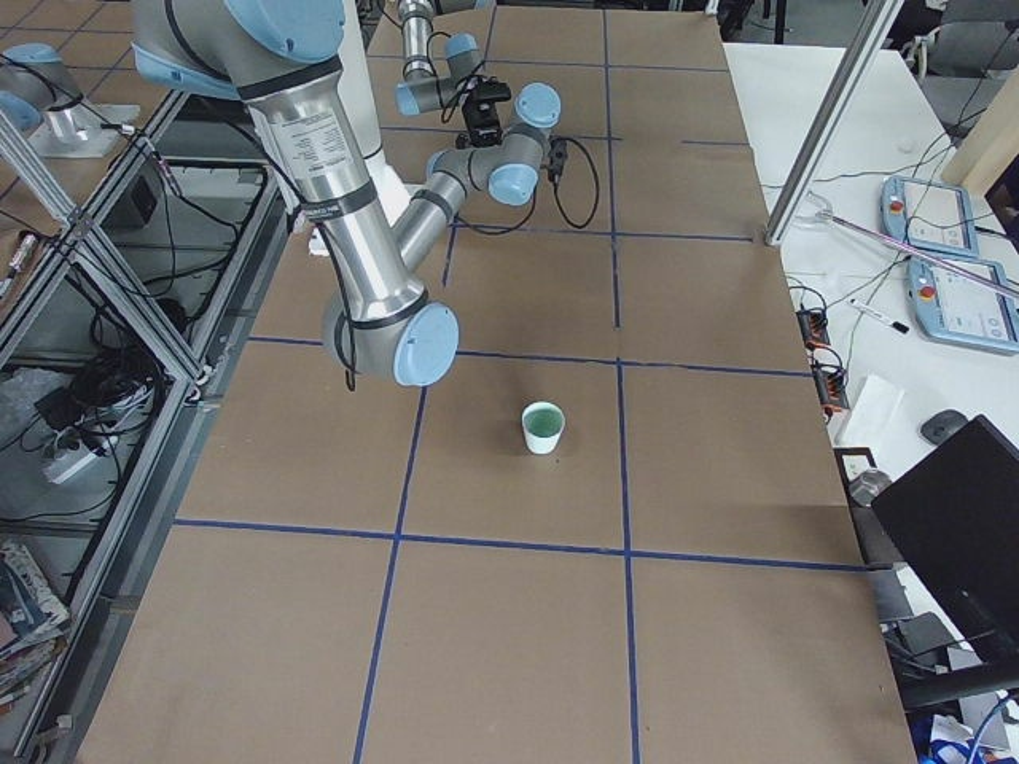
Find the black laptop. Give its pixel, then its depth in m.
(954, 516), 0.827 m
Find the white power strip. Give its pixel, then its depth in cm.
(58, 463), 186.9 cm
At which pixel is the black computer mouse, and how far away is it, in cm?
(943, 424), 123.4 cm
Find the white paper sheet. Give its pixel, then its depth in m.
(871, 420), 1.262 m
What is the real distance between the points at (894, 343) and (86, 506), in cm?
230.4
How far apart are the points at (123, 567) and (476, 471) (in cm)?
140.0
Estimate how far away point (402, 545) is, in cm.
101.4
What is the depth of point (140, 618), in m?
0.94
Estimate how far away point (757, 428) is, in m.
1.15
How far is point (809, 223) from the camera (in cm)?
164.0
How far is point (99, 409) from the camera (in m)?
1.97
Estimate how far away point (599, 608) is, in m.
0.96
